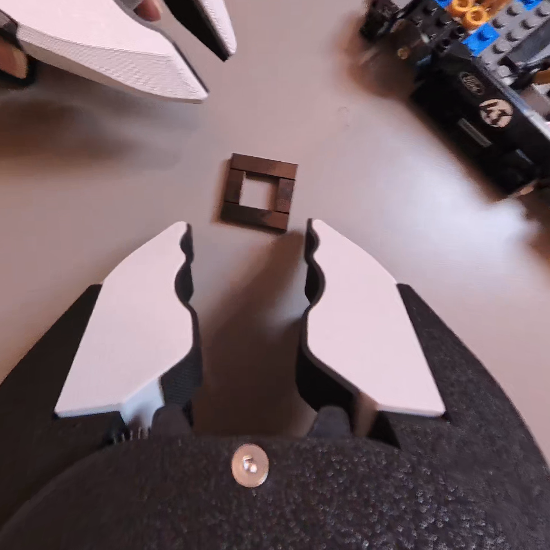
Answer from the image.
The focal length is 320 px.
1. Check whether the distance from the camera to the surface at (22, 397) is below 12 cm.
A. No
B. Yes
B
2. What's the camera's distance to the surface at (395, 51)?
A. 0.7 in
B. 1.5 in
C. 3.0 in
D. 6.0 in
D
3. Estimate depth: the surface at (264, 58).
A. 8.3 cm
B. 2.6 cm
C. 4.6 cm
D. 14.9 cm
D
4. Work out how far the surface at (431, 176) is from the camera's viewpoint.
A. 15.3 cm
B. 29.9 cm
A
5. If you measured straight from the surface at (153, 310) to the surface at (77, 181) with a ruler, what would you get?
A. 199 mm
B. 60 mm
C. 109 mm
C
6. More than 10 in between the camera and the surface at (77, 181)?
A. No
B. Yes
A
